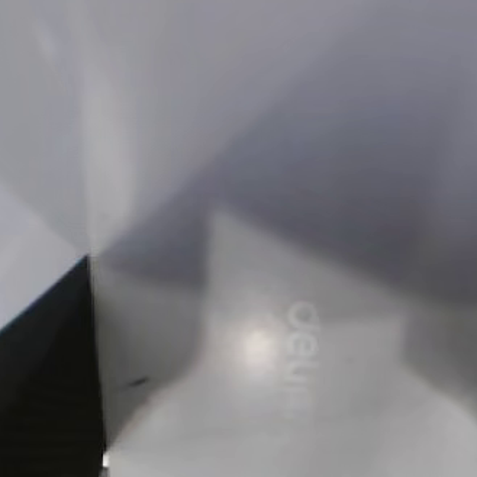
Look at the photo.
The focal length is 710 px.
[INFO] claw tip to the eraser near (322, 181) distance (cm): 3.7
